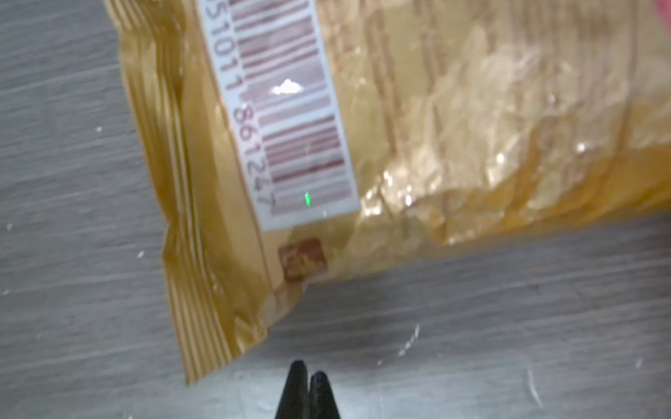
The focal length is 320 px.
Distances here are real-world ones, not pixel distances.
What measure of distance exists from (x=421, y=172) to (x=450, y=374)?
0.08 m

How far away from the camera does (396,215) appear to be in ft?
0.24

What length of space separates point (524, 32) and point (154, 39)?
0.286ft

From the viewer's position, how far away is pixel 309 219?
0.232 ft

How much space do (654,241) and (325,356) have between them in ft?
0.37

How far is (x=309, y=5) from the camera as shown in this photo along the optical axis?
0.06 metres

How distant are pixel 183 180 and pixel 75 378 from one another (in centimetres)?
9.4

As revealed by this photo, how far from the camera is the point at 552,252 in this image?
112mm

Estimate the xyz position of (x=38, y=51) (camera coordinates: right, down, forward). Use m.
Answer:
(-0.113, -0.057, 0.115)

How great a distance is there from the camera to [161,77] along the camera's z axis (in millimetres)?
83

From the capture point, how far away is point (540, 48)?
64mm

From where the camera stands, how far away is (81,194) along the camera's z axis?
116 millimetres

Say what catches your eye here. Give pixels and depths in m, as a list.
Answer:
- large olive-gold packet (451,85): 0.065 m

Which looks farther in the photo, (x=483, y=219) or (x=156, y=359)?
(x=156, y=359)

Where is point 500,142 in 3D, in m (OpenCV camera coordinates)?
(0.034, -0.013, 0.068)

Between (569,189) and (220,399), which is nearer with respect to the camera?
(569,189)

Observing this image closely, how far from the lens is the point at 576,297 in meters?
0.11
